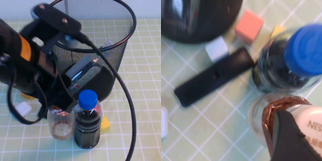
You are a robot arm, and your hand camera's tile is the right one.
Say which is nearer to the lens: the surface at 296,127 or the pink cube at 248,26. I'd say the surface at 296,127.
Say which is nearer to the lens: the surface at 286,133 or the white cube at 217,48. I'd say the surface at 286,133.
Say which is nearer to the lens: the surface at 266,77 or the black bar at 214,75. I'd say the surface at 266,77.
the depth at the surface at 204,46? Its depth is about 36.5 cm.
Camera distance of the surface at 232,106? Its depth is about 36.0 cm.
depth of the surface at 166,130 Depth: 34.7 cm.
